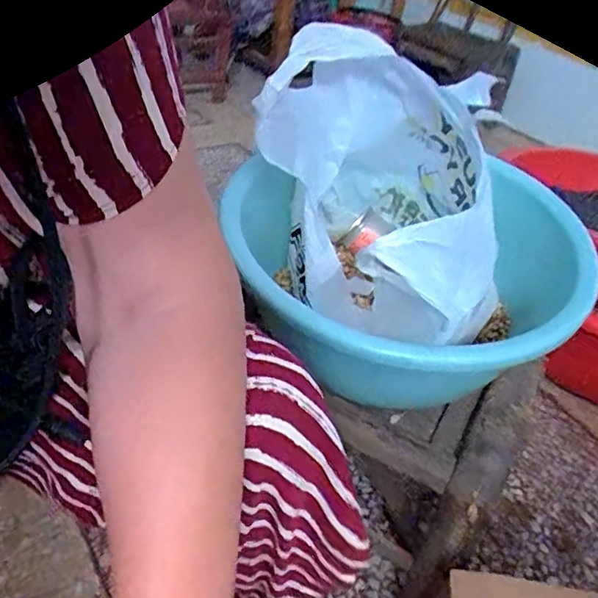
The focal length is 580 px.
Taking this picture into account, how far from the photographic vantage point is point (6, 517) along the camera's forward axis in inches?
29.17

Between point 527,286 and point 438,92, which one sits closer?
point 438,92

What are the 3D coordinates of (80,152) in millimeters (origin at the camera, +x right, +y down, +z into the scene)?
(-98, -66, 260)

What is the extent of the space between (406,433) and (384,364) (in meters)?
0.076

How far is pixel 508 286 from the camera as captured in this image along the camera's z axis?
32.98 inches

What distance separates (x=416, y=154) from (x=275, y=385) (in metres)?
0.427

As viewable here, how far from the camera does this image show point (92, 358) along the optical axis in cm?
31.4

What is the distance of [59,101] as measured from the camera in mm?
247

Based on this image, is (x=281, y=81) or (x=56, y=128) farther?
(x=281, y=81)

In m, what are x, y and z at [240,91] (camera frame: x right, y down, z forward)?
(-0.058, -0.208, 0.578)

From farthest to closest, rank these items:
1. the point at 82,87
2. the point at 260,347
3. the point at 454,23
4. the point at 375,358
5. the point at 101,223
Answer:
the point at 454,23, the point at 375,358, the point at 260,347, the point at 101,223, the point at 82,87

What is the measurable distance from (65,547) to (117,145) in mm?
637

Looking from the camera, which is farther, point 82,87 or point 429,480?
point 429,480

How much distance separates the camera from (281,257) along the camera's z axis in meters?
0.698

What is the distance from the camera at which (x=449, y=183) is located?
636 millimetres

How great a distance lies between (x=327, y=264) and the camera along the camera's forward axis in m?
0.637

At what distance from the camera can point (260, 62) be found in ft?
1.835

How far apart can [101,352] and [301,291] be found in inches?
15.22

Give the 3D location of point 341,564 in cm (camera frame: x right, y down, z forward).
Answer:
(3.3, 20.8, 45.2)

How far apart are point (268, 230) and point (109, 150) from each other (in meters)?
0.442

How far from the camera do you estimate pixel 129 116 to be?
266 mm

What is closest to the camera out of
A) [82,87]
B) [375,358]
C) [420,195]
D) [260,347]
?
[82,87]

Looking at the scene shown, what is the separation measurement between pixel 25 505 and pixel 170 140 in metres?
0.658
